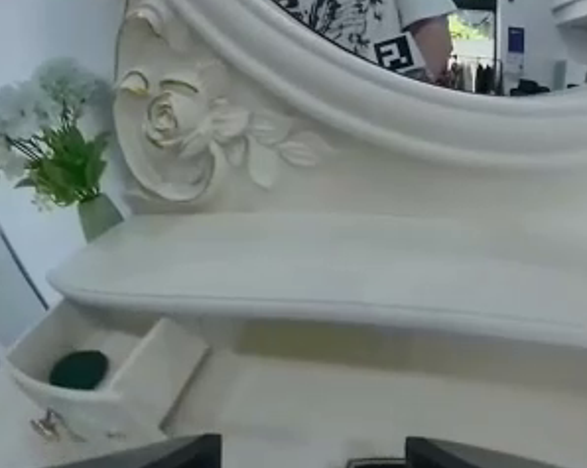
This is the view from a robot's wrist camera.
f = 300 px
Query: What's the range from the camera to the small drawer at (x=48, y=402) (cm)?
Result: 14.2 cm
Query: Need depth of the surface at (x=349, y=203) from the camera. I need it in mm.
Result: 245 mm
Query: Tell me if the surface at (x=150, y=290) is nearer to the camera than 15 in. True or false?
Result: true
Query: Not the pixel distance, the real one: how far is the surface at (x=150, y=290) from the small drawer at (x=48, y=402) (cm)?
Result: 10.4 cm
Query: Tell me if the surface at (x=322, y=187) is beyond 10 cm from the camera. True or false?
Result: true
